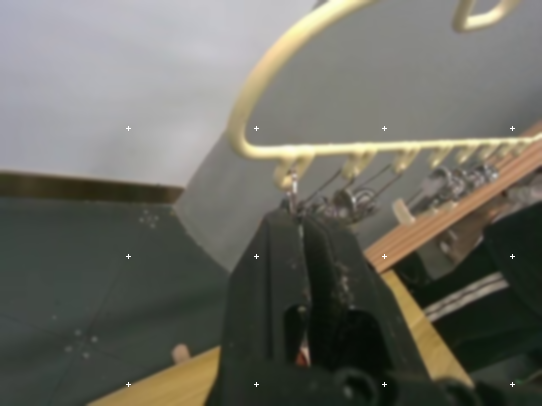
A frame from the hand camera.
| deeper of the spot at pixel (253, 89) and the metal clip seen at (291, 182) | the metal clip seen at (291, 182) |
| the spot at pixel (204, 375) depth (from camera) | 29.6 centimetres |
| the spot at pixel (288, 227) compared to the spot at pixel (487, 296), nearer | the spot at pixel (288, 227) |
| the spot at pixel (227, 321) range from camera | 6.3 centimetres |
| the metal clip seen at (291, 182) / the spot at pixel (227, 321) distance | 5.7 centimetres |
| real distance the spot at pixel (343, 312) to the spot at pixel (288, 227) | 2.4 centimetres |
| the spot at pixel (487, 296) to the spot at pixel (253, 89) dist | 97.4 centimetres |
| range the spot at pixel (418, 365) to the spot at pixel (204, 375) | 27.9 centimetres |
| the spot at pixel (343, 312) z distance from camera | 6.3 centimetres |
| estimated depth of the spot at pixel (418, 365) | 6.2 centimetres |
